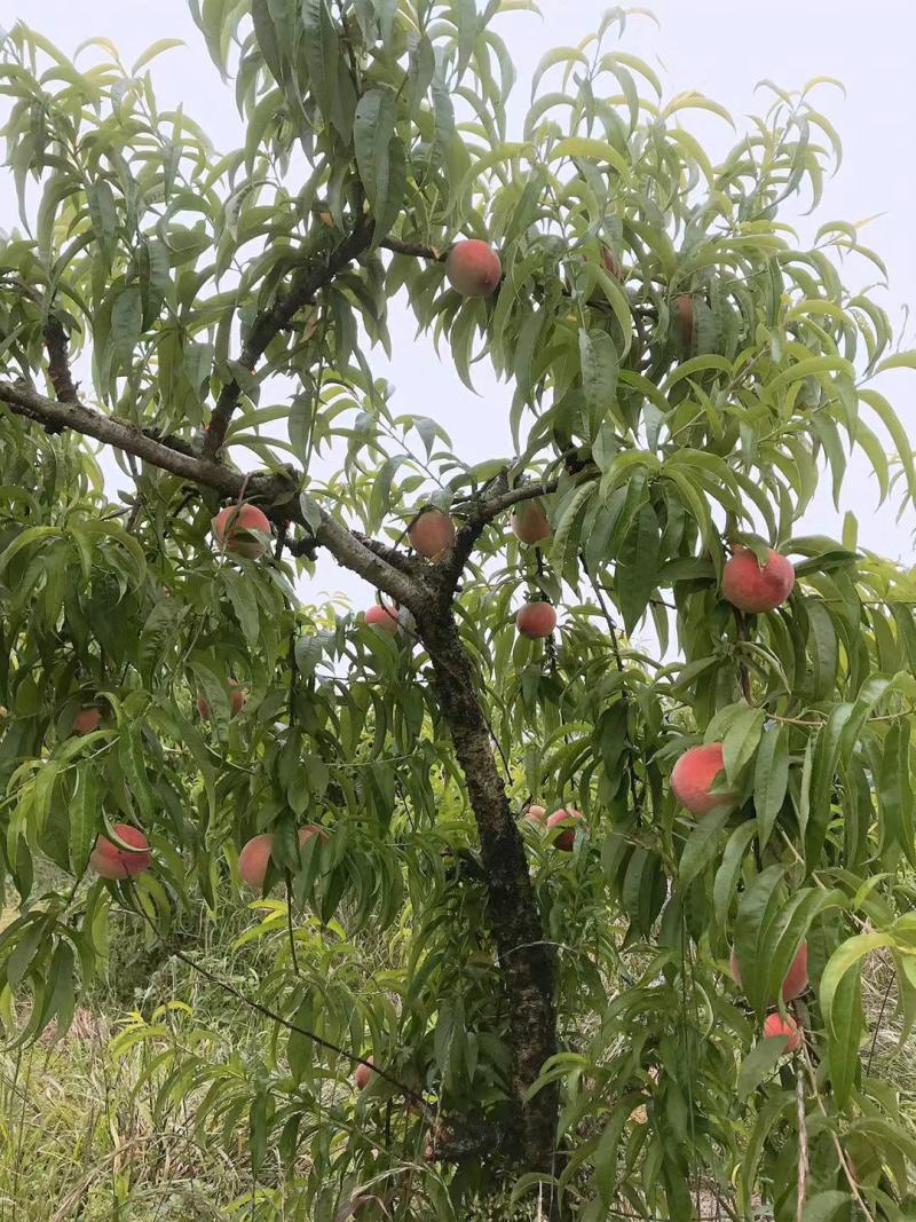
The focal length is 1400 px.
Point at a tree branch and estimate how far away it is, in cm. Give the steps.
Position in the image: (279, 322)
Endpoints: (204, 456), (363, 221)
Size in the image = √((363 - 204)² + (456 - 221)²) = 284 px
Physical size ≈ 31.2 cm
Distance from the camera = focal length · physical size / size in the image = 1400 · 31.2 / 284 = 153.8 cm
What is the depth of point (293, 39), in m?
1.254
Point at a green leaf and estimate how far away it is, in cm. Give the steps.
Position in the image: (823, 781)
Endpoints: (808, 869), (838, 704)
Size in the image = √((838 - 808)² + (869 - 704)²) = 168 px
Physical size ≈ 14.2 cm
Distance from the camera = focal length · physical size / size in the image = 1400 · 14.2 / 168 = 118.3 cm
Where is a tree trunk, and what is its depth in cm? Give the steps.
Position in the image: (500, 892)
Endpoints: (447, 614), (550, 1171)
Size in the image = √((550 - 447)² + (1171 - 614)²) = 566 px
Physical size ≈ 74.1 cm
Distance from the camera = focal length · physical size / size in the image = 1400 · 74.1 / 566 = 183.3 cm
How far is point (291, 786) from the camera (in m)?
1.623
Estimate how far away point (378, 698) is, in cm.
178.7
